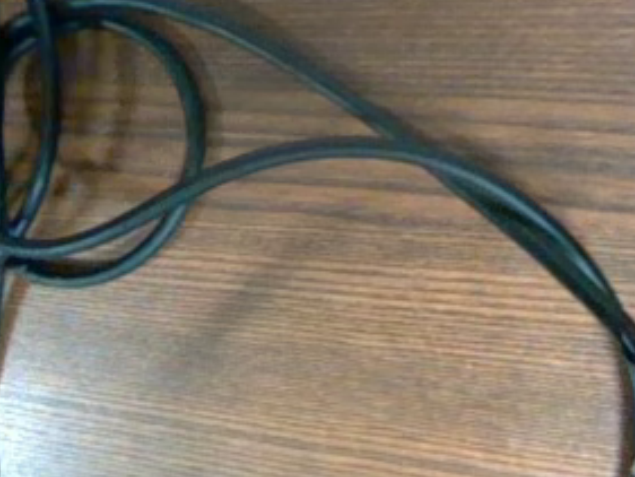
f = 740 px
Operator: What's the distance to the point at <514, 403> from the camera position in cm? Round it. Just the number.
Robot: 20
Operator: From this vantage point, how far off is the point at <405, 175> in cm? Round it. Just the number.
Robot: 21
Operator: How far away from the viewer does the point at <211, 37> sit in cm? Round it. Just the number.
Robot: 23
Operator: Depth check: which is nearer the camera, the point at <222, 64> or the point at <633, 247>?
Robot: point at <633, 247>
